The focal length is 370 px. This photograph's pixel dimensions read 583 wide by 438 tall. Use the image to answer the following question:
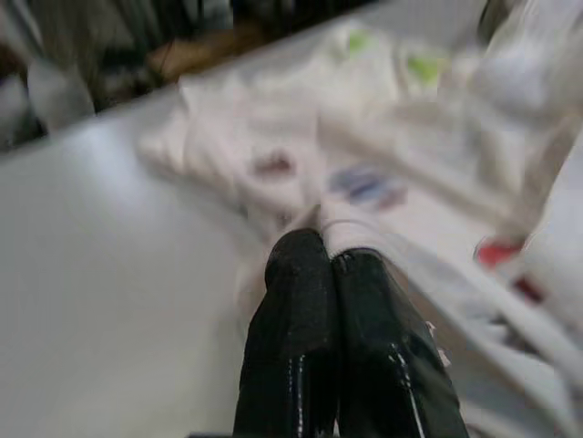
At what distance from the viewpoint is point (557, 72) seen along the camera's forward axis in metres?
0.198

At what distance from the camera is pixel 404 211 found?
0.650 ft

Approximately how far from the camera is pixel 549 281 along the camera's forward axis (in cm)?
13.5

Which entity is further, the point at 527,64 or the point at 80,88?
the point at 80,88

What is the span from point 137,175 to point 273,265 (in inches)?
13.06

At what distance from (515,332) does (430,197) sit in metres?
0.091

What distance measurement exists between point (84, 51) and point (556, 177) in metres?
1.244

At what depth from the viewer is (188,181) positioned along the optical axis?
33.9cm

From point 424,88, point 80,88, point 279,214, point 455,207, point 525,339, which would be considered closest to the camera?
point 525,339

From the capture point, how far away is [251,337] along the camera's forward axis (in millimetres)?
65

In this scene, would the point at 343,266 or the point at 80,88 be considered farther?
the point at 80,88

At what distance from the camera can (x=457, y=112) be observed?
8.98 inches

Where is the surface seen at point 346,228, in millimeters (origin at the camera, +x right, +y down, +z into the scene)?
(17, 3, 119)

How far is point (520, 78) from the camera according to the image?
20.1 cm

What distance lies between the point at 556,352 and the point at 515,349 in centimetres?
1.2

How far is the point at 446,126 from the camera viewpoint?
232mm

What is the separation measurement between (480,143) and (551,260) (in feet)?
0.312

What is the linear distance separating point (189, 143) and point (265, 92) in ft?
0.428

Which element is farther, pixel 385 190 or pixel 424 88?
pixel 424 88

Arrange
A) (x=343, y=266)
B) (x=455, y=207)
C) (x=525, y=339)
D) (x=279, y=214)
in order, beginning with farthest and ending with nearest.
(x=279, y=214) → (x=455, y=207) → (x=525, y=339) → (x=343, y=266)

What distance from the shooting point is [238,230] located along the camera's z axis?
27.1cm

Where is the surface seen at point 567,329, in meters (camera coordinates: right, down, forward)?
(0.095, 0.038, 0.127)

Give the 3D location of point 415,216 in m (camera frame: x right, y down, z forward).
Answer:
(0.064, -0.001, 0.193)
